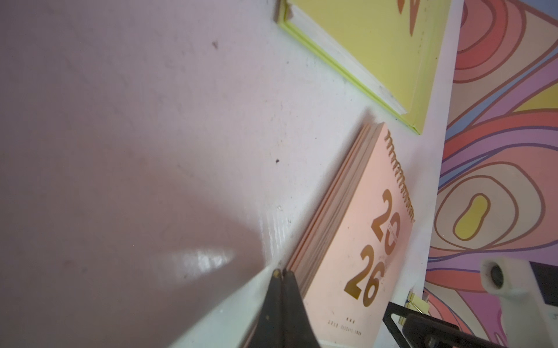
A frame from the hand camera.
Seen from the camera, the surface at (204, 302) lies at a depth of 0.082 metres.
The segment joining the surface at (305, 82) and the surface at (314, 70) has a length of 0.008 metres.
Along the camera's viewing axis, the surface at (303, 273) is 0.107 metres out.
